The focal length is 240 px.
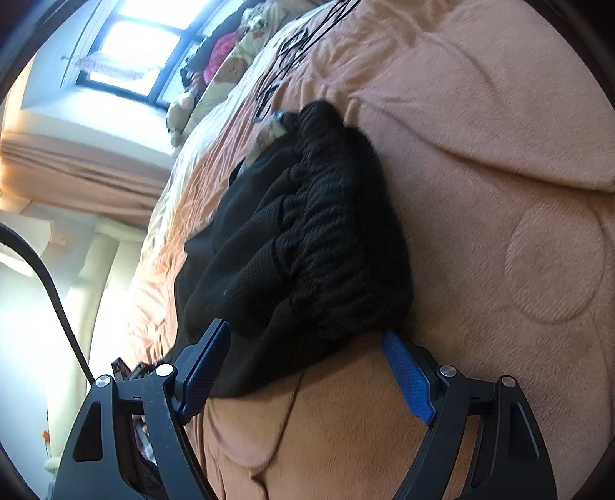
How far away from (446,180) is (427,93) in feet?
0.259

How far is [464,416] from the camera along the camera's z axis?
0.046 m

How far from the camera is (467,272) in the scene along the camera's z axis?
0.300 feet

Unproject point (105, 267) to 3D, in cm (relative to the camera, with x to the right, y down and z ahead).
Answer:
(-135.4, 3.3, 124.1)

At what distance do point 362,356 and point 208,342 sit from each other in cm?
8.1

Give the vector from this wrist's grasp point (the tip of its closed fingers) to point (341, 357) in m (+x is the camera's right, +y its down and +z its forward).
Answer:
(0.020, 0.019, 0.005)

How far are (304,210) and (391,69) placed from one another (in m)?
0.174

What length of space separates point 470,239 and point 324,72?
270 millimetres

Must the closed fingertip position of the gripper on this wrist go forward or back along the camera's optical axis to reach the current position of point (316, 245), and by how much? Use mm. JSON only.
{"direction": "back", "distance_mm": 22}

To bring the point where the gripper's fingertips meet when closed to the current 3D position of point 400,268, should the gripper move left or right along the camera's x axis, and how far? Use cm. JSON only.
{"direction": "right", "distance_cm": 4.2}

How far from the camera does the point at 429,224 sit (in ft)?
0.369

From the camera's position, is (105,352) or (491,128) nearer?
(491,128)

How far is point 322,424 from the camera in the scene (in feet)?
0.426

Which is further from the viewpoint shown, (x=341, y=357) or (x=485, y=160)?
(x=341, y=357)

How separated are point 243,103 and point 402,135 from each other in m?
0.674

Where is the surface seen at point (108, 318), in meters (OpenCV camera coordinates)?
(-1.211, 0.341, 1.112)

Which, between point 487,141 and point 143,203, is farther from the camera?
point 143,203

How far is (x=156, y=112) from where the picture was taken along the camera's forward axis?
1378 millimetres

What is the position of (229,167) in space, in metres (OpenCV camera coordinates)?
(-0.158, -0.197, 0.462)

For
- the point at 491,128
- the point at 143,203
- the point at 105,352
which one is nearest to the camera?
the point at 491,128

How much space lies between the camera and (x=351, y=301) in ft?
0.329

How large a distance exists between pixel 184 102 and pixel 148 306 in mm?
1203

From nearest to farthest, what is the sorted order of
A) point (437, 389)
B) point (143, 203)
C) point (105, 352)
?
point (437, 389) → point (105, 352) → point (143, 203)

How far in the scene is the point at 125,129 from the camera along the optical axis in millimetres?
1120

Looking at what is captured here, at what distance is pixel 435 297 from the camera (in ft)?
0.333

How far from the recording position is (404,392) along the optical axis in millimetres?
77

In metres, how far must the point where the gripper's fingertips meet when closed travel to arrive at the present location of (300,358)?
0.022
